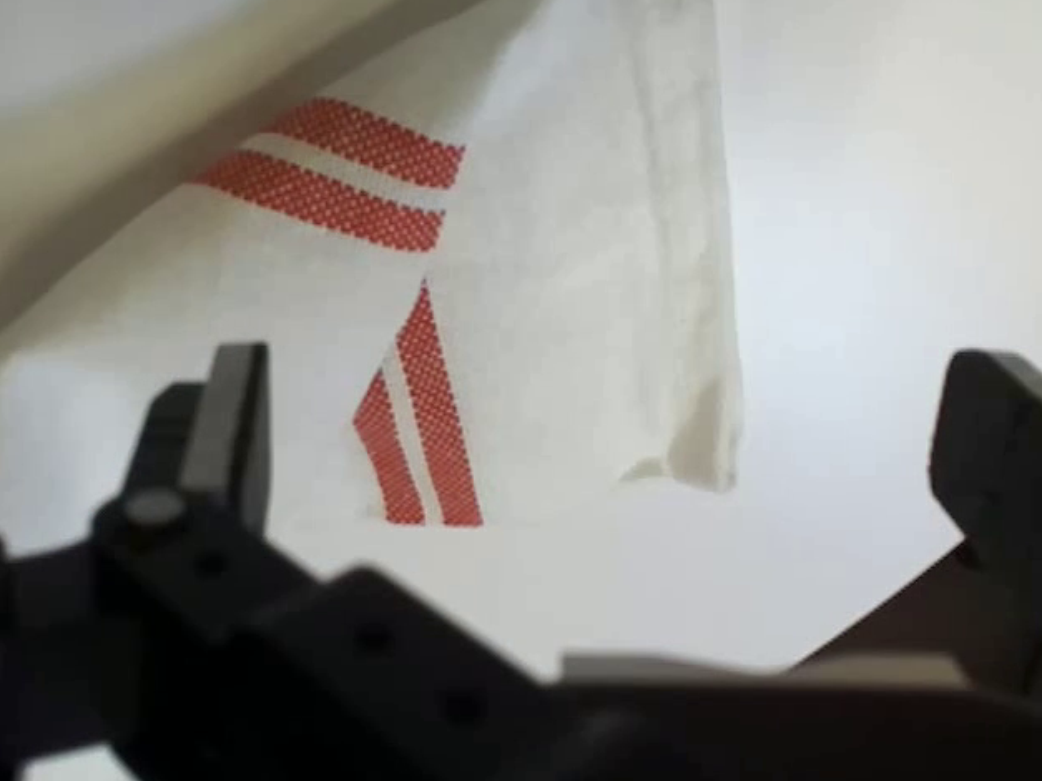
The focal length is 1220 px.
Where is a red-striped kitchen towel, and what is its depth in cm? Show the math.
Location: (459, 233)
Edge pixels: (89, 257), (726, 218)
Apparent size = sqrt((726 - 89)^2 + (257 - 218)^2) = 638 px
True size: about 14.1 cm
Distance = focal length * true size / apparent size = 1220 * 14.1 / 638 = 27.0 cm
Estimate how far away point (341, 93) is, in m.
0.243
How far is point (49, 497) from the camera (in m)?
0.259
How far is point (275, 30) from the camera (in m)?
0.247
